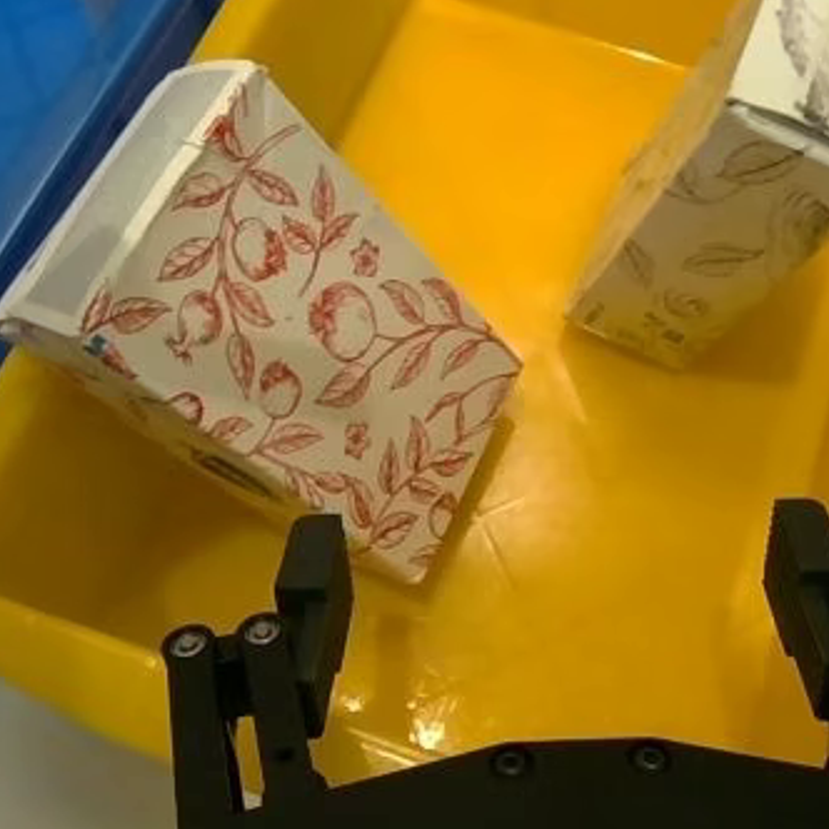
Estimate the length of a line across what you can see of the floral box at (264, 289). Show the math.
Real size ≈ 10.6 cm
Opposite edges: (91, 178), (498, 440)
Apparent size = √((498 - 91)² + (440 - 178)²) = 484 px
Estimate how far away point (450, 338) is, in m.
0.225
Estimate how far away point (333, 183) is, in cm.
19.5
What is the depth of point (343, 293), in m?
0.200
